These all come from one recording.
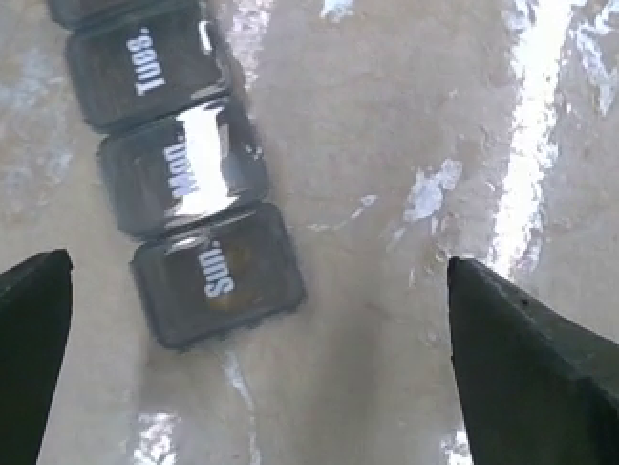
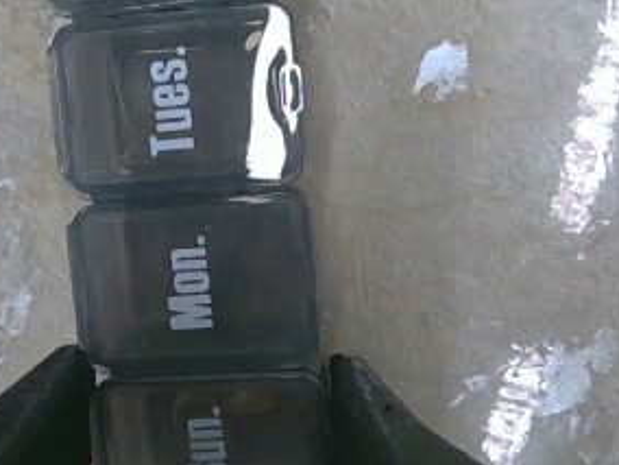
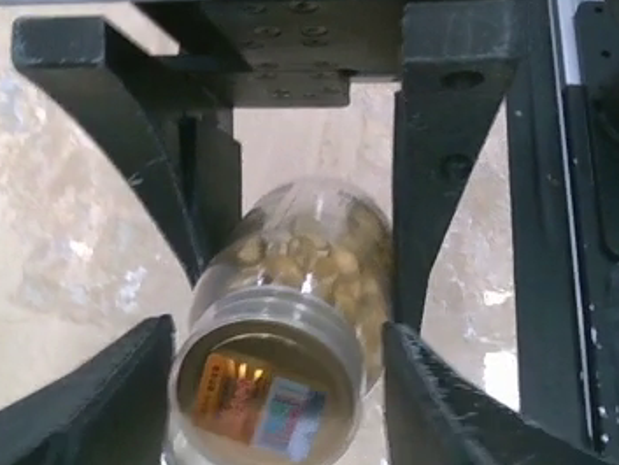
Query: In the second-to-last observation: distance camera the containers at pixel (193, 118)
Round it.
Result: 13 cm
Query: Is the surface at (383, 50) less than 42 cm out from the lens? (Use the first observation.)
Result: Yes
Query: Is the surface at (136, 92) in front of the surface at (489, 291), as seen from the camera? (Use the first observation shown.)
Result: No
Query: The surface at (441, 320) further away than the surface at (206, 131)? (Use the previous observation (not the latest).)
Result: Yes
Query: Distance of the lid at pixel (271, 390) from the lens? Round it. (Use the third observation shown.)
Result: 14 cm
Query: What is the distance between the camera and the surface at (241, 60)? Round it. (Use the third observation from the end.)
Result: 21 cm
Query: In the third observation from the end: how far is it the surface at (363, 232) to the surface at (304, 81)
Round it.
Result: 4 cm
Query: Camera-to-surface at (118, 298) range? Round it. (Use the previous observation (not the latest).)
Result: 13 cm
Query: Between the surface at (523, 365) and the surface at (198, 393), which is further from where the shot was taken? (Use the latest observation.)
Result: The surface at (523, 365)
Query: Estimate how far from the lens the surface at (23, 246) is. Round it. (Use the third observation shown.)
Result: 42 cm
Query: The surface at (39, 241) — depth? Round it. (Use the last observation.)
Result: 43 cm
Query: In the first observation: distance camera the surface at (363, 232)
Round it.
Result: 21 cm
